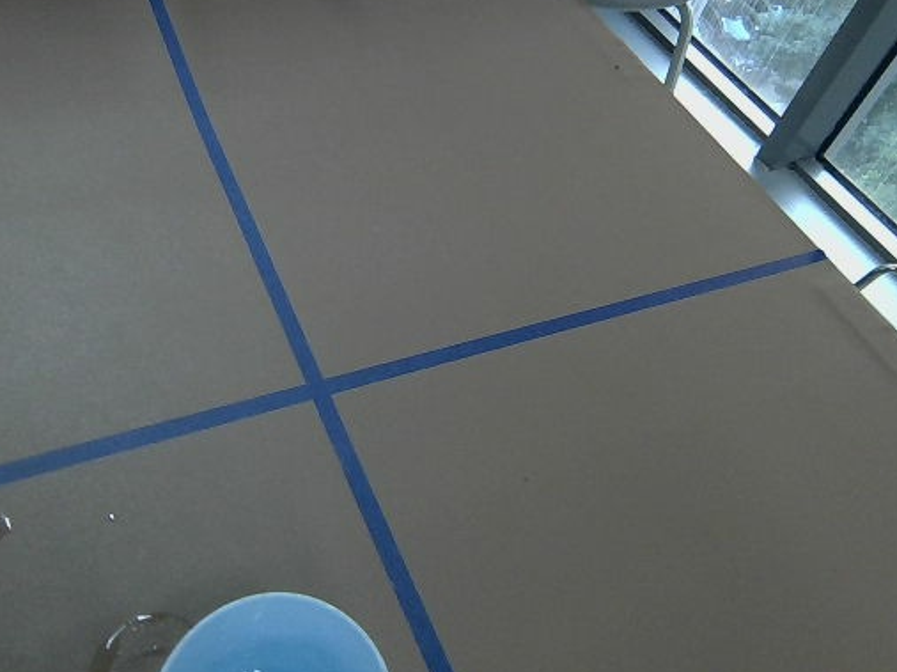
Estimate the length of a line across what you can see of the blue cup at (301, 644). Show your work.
Real span ≈ 6.3 cm
Opposite edges: (178, 644), (373, 644)
Apparent span = 373 - 178 = 195 px
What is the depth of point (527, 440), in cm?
44.4
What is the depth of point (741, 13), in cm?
234.1
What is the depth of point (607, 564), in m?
0.406
